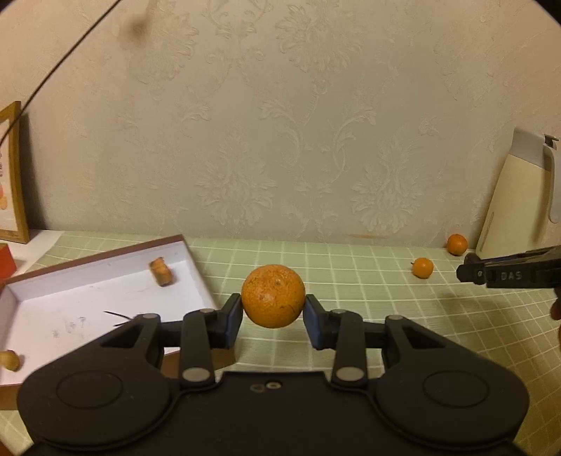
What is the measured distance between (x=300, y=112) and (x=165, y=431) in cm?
41.1

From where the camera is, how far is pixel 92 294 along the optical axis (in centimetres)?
30.2

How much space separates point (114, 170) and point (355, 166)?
44.3 cm

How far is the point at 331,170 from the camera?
410 mm

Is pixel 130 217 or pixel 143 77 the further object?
pixel 130 217

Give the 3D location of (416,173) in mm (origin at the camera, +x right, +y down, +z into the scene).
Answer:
(248, -114, 398)

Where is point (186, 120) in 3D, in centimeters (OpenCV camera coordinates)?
(-14.6, -19.5, 38.1)

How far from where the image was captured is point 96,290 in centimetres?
31.0

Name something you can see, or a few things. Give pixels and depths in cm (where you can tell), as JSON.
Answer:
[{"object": "jug", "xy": [514, 205]}, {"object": "white-lined box", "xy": [70, 309], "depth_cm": 27.0}]

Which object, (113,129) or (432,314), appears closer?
(432,314)

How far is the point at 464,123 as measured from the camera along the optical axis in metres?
0.342

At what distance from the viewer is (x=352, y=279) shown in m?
0.359

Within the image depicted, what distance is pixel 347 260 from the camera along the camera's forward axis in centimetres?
40.1

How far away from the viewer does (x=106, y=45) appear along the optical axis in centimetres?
30.5

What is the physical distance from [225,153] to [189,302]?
0.794 feet

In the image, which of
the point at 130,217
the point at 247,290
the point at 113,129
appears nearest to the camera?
the point at 247,290

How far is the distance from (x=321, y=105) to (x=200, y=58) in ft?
0.686

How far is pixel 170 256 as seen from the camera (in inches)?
14.60
